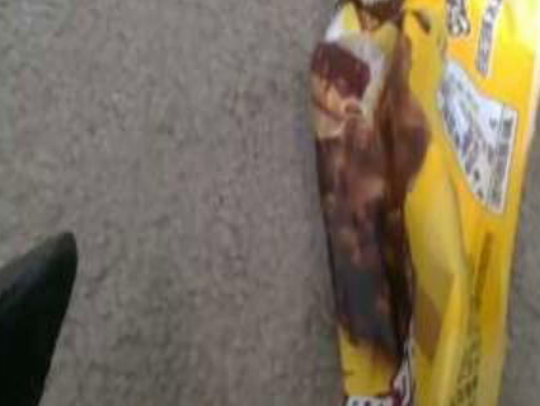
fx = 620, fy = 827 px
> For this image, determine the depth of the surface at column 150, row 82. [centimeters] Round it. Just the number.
19
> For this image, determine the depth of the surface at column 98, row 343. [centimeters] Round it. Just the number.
16
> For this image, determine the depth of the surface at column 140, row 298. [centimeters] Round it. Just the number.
16
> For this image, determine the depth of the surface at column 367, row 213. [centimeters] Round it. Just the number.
15
